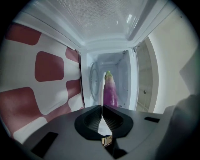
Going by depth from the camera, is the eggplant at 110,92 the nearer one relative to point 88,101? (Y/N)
Y.

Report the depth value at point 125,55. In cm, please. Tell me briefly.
In this image, the depth of point 125,55 is roughly 19.7 cm.

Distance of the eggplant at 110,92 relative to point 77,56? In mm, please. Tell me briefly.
The distance separating point 77,56 and the eggplant at 110,92 is roughly 206 mm.

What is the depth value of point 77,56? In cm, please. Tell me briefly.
The range from the camera to point 77,56 is 18.9 cm.

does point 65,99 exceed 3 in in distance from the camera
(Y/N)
Y.

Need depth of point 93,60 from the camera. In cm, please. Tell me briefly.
Seen from the camera, point 93,60 lies at a depth of 25.6 cm.

